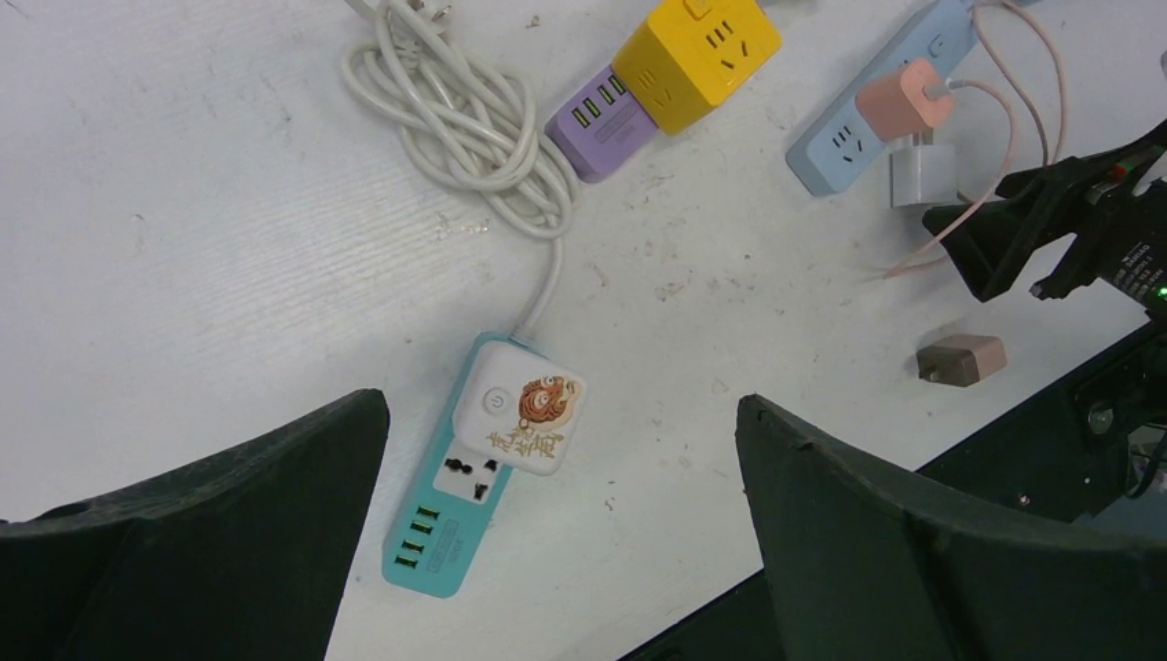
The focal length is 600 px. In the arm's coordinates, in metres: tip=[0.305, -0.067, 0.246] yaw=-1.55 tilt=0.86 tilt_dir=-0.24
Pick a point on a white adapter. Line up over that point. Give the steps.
White adapter: at (520, 405)
Spot straight below the gripper: (485, 353)
Offset right in the picture ≈ 0.016 m
Offset up in the picture ≈ -0.025 m
Picture right, in the arm's axes = (cos(yaw), sin(yaw)) = (cos(-1.55), sin(-1.55)) = (0.021, -1.000)
Picture up, in the arm's axes = (-sin(yaw), cos(yaw)) = (1.000, 0.021)
Move = offset right · picture right + offset up · picture up = 0.016 · (0.021, -1.000) + (-0.025) · (1.000, 0.021) = (-0.025, -0.017) m
Target = tip + move = (0.305, -0.067) + (-0.025, -0.017) = (0.280, -0.084) m
Length of the move = √((-0.025)² + (-0.017)²) = 0.030 m
Lined up before the move (within 0.02 m)? 0.030 ≥ 0.02, so no
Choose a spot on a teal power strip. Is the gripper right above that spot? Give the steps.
Teal power strip: at (439, 523)
Spot straight below the gripper: (485, 353)
Offset right in the picture ≈ -0.021 m
Offset up in the picture ≈ -0.106 m
Picture right, in the arm's axes = (cos(yaw), sin(yaw)) = (cos(-1.55), sin(-1.55)) = (0.021, -1.000)
Picture up, in the arm's axes = (-sin(yaw), cos(yaw)) = (1.000, 0.021)
Move = offset right · picture right + offset up · picture up = -0.021 · (0.021, -1.000) + (-0.106) · (1.000, 0.021) = (-0.106, 0.019) m
Target = tip + move = (0.305, -0.067) + (-0.106, 0.019) = (0.199, -0.048) m
Length of the move = √((-0.106)² + 0.019²) = 0.108 m
Lined up (within 0.02 m)? 0.108 ≥ 0.02, so no
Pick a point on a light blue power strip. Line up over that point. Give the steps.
Light blue power strip: at (840, 145)
Spot straight below the gripper: (485, 353)
Offset right in the picture ≈ 0.251 m
Offset up in the picture ≈ 0.135 m
Picture right, in the arm's axes = (cos(yaw), sin(yaw)) = (cos(-1.55), sin(-1.55)) = (0.021, -1.000)
Picture up, in the arm's axes = (-sin(yaw), cos(yaw)) = (1.000, 0.021)
Move = offset right · picture right + offset up · picture up = 0.251 · (0.021, -1.000) + 0.135 · (1.000, 0.021) = (0.140, -0.248) m
Target = tip + move = (0.305, -0.067) + (0.140, -0.248) = (0.445, -0.315) m
Length of the move = √(0.140² + (-0.248)²) = 0.285 m
Lined up before the move (within 0.02 m)? 0.285 ≥ 0.02, so no
